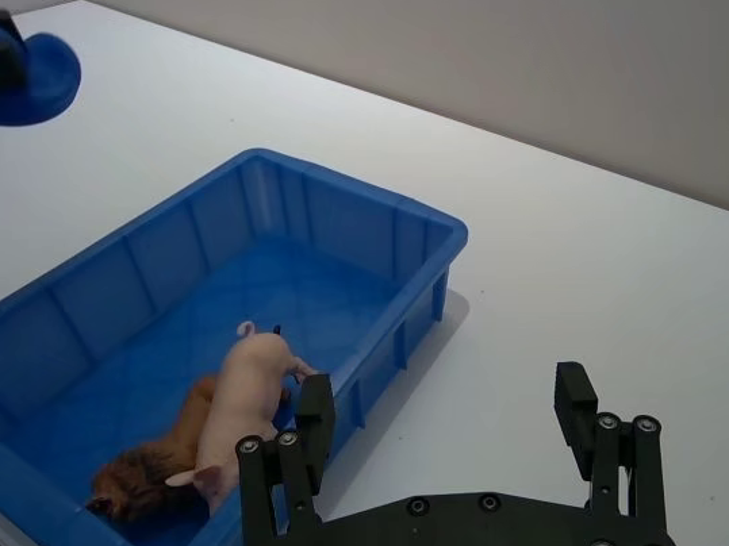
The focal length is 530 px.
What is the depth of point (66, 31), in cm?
70.3
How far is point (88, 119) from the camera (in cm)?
54.1
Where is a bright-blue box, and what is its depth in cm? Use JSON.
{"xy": [276, 239], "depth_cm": 41.6}
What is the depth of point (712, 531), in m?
0.271
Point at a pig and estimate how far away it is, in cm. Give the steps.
Position in the image: (261, 358)
Edge pixels: (187, 484), (283, 340)
Span in pixels = √((283 - 187)² + (484 - 340)²) = 173 px
True span ≈ 8.0 cm
Depth = focal length · true span / span in pixels = 530 · 8.0 / 173 = 24.5 cm
